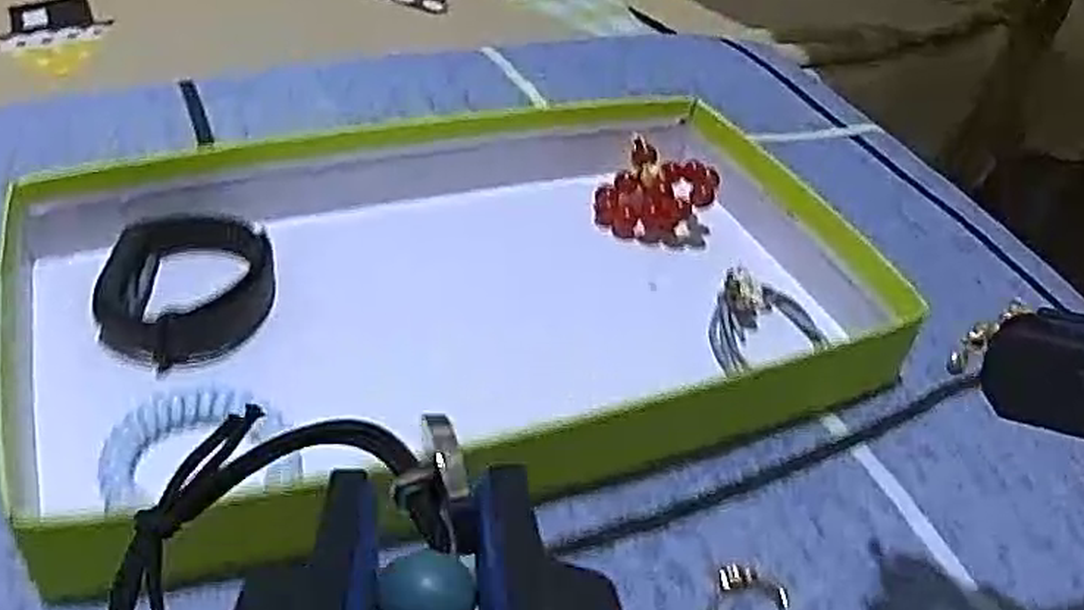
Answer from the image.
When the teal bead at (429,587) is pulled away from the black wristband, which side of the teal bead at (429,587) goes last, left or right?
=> left
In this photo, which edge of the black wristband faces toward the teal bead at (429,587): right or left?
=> right
